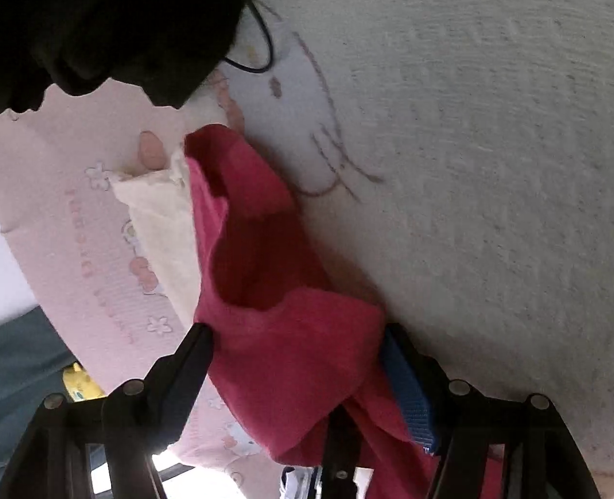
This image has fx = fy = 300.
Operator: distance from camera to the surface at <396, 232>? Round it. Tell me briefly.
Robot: 0.09 m.
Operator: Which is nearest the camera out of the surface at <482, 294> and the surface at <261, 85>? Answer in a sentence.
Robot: I'd say the surface at <482, 294>.
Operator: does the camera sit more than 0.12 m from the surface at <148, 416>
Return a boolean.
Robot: False
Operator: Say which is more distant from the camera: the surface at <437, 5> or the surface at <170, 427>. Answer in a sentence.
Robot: I'd go with the surface at <170, 427>.
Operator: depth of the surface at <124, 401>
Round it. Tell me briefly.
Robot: Roughly 0.06 m from the viewpoint.
